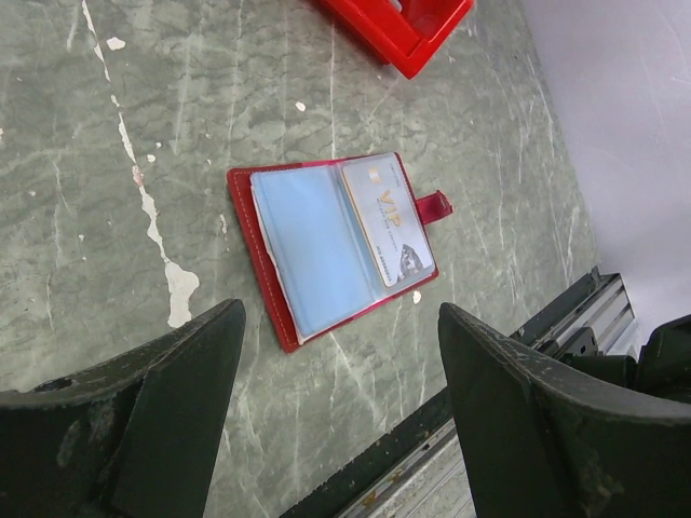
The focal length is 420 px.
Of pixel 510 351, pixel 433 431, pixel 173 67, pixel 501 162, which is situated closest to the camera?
pixel 510 351

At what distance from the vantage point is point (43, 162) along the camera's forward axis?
0.588ft

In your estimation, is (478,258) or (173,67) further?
(478,258)

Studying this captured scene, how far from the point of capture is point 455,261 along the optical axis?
363 mm

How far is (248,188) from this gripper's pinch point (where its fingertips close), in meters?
0.113

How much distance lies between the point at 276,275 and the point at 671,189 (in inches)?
23.38

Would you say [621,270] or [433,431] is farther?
[621,270]

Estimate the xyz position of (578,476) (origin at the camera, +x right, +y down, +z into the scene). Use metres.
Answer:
(0.035, 0.032, 0.062)

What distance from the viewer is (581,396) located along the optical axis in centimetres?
7.2

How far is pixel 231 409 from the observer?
0.693 ft

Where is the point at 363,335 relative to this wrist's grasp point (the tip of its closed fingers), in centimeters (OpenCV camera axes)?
(1.1, 2.9, 12.9)

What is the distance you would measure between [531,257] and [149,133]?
1.301 ft

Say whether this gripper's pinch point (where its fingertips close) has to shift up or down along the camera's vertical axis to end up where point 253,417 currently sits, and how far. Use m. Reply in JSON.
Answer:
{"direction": "down", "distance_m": 0.061}

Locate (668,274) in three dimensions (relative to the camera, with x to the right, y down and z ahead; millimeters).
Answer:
(464, 18, 597)

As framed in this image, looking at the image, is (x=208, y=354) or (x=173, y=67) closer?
(x=208, y=354)

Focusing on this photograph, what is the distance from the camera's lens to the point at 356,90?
1.058 feet

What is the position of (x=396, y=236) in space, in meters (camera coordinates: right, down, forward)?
(0.037, -0.018, 0.298)

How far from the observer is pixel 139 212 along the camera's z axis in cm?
20.1

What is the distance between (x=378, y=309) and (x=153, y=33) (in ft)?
0.690

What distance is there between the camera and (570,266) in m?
0.526

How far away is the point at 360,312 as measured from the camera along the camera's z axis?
0.886ft

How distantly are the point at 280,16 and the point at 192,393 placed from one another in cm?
27.1

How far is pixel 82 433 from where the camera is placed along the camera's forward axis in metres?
0.061

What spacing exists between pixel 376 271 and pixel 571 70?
0.522 m

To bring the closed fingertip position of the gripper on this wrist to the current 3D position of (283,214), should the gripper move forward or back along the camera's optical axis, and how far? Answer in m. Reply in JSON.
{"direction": "forward", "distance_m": 0.091}

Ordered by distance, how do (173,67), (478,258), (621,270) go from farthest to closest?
(621,270) → (478,258) → (173,67)

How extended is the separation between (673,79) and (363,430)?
592 millimetres
